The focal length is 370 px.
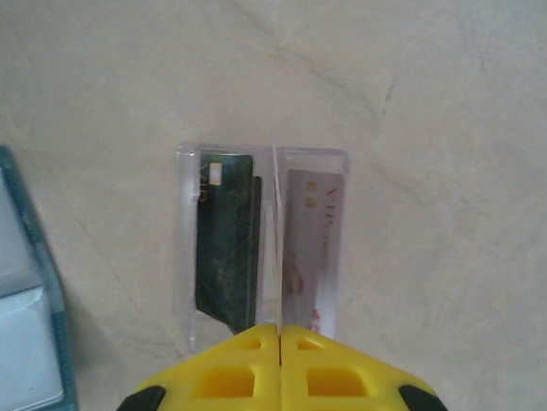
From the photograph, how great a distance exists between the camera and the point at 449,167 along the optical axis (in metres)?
0.223

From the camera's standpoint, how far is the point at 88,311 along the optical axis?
221 millimetres

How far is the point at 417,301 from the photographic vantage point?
0.761 feet

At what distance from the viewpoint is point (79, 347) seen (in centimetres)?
22.4

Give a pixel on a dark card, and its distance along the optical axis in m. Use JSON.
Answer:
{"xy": [224, 252], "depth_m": 0.204}

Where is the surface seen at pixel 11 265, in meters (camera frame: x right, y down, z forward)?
(-0.145, 0.033, 0.206)

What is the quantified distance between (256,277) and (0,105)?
17.1 centimetres

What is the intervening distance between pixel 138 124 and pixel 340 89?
117 millimetres

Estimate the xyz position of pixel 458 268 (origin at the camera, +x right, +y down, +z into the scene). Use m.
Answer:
(0.115, 0.039, 0.231)

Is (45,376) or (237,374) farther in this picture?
(45,376)

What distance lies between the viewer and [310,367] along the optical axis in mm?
70

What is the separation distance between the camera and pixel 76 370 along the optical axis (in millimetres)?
225

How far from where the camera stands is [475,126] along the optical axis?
22.1 centimetres

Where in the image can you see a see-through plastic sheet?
[186, 262]

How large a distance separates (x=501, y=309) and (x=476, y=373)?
45 millimetres

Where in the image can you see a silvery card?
(312,247)

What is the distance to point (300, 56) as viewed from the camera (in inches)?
8.28

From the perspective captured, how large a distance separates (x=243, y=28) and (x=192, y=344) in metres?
0.188
